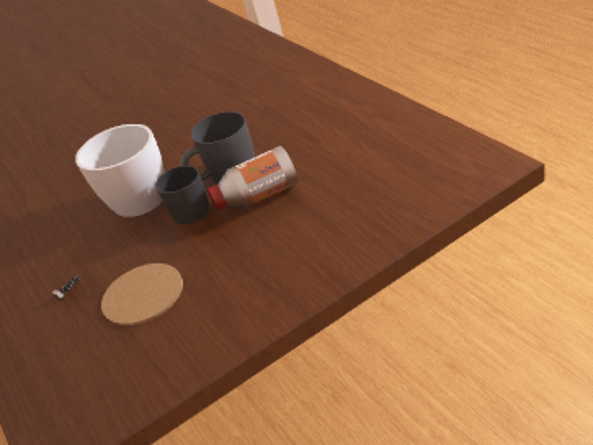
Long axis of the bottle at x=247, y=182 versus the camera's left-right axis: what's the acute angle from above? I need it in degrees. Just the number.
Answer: 24
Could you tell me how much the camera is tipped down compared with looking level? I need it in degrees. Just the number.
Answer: 37
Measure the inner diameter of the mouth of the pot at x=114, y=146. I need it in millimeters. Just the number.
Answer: 95
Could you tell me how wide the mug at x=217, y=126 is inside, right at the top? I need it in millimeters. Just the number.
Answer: 72
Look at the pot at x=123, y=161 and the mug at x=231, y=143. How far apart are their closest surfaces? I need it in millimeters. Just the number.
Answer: 29
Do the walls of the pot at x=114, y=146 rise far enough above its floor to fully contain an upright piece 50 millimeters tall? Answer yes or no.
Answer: yes
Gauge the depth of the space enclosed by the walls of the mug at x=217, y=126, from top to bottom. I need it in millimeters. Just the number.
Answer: 68
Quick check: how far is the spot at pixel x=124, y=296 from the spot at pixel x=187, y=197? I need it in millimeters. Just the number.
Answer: 148
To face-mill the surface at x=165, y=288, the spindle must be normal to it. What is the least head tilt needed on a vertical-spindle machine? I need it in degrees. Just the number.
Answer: 0
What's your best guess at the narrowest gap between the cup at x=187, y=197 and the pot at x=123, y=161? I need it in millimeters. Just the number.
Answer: 17
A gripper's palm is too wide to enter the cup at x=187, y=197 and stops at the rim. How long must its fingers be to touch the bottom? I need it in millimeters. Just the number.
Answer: 47
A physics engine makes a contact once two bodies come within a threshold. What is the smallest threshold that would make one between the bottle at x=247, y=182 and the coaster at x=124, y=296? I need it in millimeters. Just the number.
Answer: 95
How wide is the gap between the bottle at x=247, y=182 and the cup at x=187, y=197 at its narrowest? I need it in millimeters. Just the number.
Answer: 7
